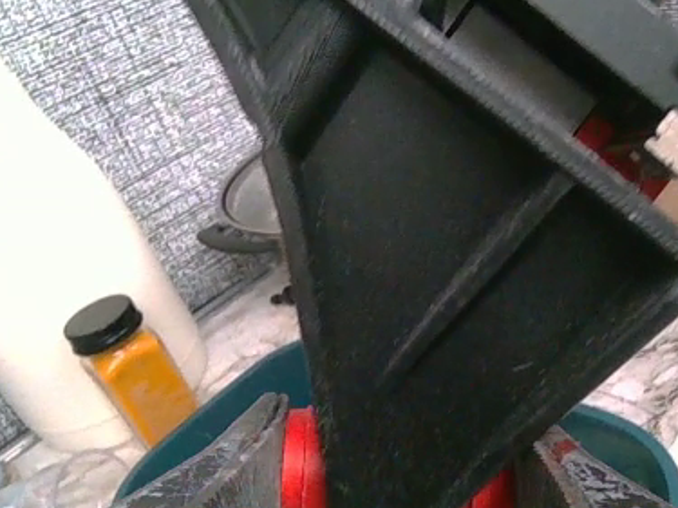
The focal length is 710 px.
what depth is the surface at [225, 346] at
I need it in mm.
559
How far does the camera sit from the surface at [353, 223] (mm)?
111
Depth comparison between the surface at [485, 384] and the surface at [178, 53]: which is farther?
surface at [178, 53]
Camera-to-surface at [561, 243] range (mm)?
104
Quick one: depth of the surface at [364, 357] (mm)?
115
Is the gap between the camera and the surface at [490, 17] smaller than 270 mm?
yes
